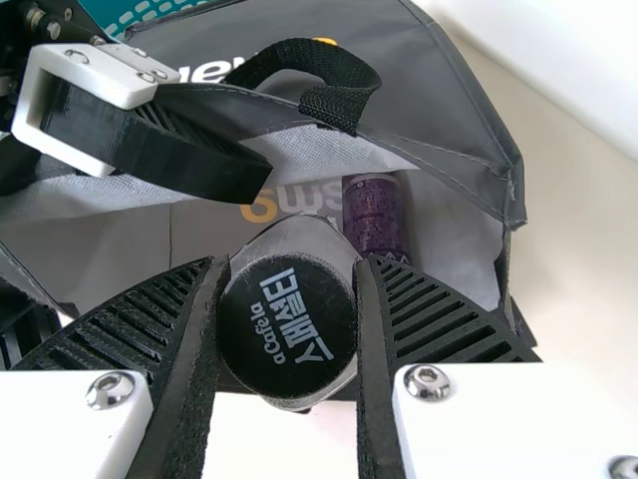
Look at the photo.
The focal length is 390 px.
In the depth comparison of the surface at (530, 152) and the surface at (617, 352), the closer one is the surface at (617, 352).
The surface at (386, 405) and the surface at (530, 152) sit about 0.413 metres from each other.
The surface at (39, 89) is at a depth of 0.140 metres.
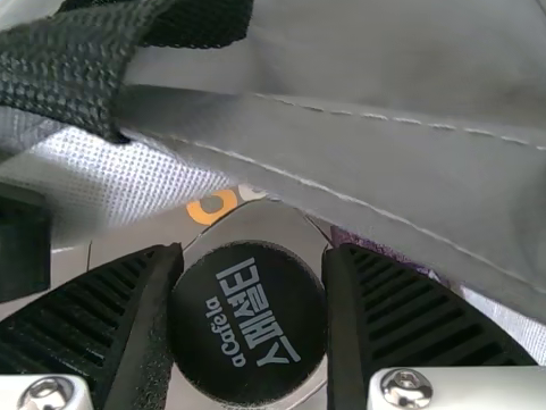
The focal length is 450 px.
The surface at (337, 349) and the black cap at (248, 323) sit about 0.029 metres from each other.
The black cap at (248, 323) is at a depth of 0.101 metres.
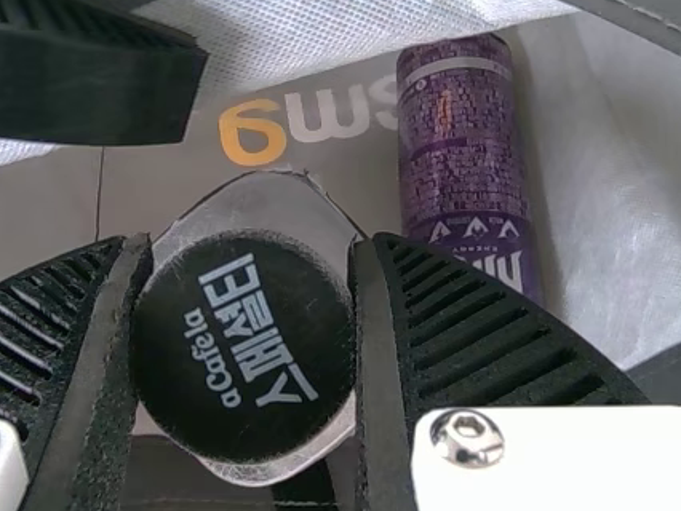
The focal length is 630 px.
The purple can at (461, 155) and the surface at (600, 451) sit about 0.247 metres from each other.
The bottle at (243, 350) is at a depth of 0.103 metres.
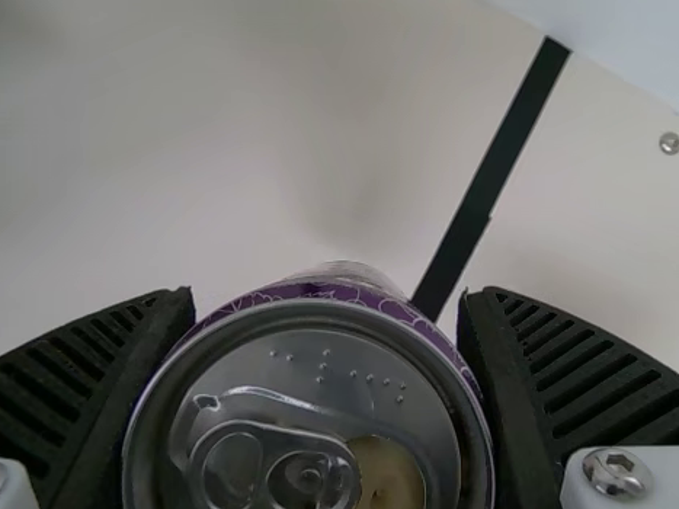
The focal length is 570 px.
The can at (308, 458) and the surface at (208, 505) sit about 0.015 metres from each other.
The can at (308, 458) is at a depth of 0.081 metres.
